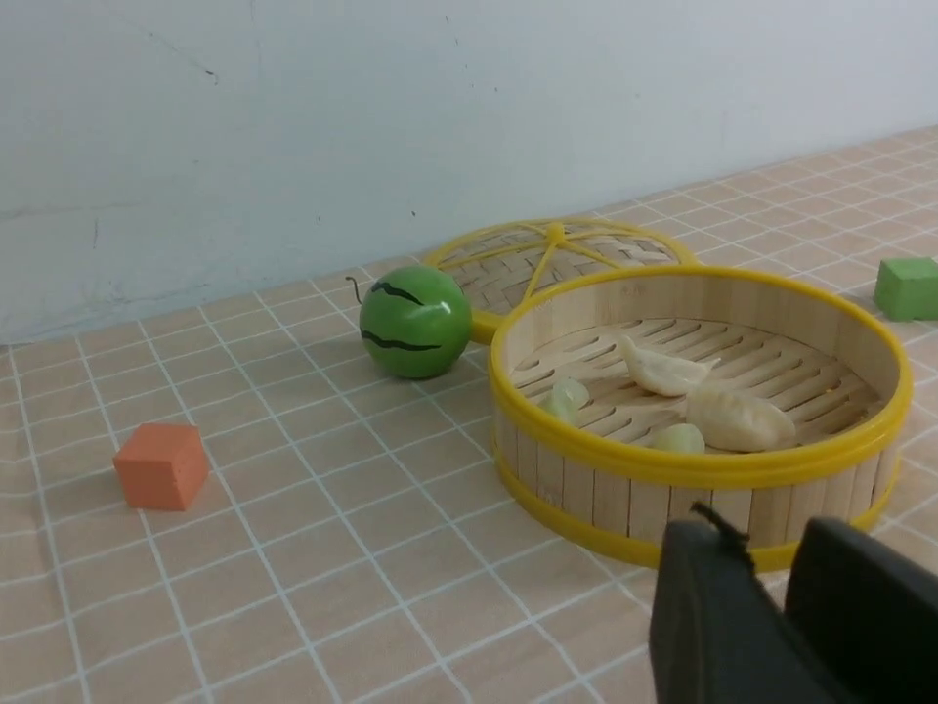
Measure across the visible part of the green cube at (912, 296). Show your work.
Physical size ≈ 4.2 cm
Endpoints: (912, 258), (912, 319)
Apparent size = 319 - 258 = 61 px
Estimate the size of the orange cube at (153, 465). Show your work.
Physical size ≈ 5.4 cm
Endpoints: (113, 463), (209, 469)
Apparent size = sqrt((209 - 113)^2 + (469 - 463)^2) = 96 px
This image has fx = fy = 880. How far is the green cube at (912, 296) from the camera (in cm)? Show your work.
Distance = focal length * physical size / apparent size = 880 * 4.2 / 61 = 60.6 cm
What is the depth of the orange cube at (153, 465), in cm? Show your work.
Distance = focal length * physical size / apparent size = 880 * 5.4 / 96 = 49.5 cm
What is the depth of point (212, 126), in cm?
68.9
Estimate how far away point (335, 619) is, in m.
0.418
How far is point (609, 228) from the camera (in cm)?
73.5
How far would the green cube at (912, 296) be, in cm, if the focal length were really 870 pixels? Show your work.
Distance = focal length * physical size / apparent size = 870 * 4.2 / 61 = 59.9 cm
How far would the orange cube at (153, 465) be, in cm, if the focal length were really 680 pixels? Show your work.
Distance = focal length * physical size / apparent size = 680 * 5.4 / 96 = 38.3 cm
